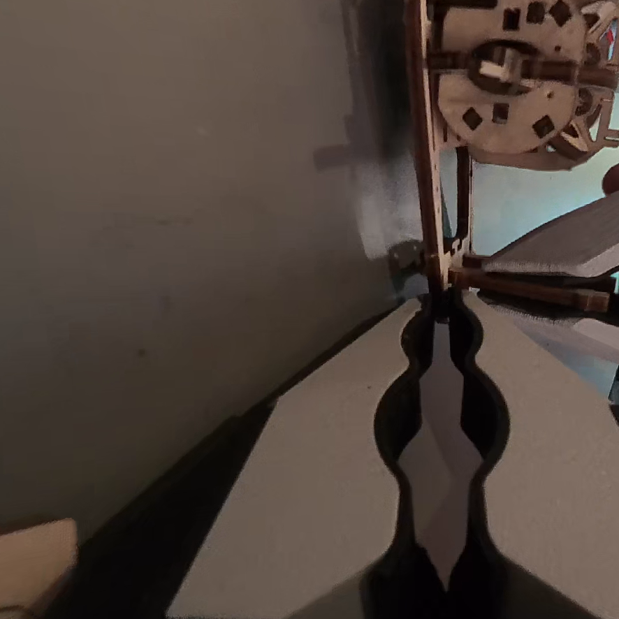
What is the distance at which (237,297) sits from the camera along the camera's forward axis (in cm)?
10.4

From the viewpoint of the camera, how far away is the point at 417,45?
12.1 centimetres

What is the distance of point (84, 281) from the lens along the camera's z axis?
3.33 inches

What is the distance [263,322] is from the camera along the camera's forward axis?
109 millimetres

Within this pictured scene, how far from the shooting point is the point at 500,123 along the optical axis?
12.2 cm

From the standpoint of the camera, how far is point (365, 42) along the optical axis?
0.135 meters

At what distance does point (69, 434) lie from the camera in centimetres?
8.2

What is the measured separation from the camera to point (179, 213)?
9.6 cm

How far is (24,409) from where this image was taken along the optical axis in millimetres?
78
